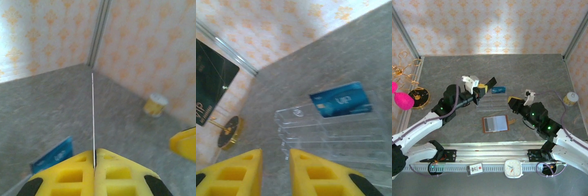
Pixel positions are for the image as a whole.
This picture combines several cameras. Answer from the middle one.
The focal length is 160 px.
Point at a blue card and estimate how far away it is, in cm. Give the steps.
Pixel: (339, 104)
Opposite edges: (317, 109), (367, 95)
Span in the image = √((367 - 317)² + (109 - 95)²) = 52 px
Physical span ≈ 8.5 cm
Depth = focal length · physical span / span in the image = 160 · 8.5 / 52 = 26.2 cm
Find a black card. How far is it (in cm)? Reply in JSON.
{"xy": [203, 83], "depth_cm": 16.7}
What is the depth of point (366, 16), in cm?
49.3
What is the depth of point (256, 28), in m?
0.713
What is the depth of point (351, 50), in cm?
45.2
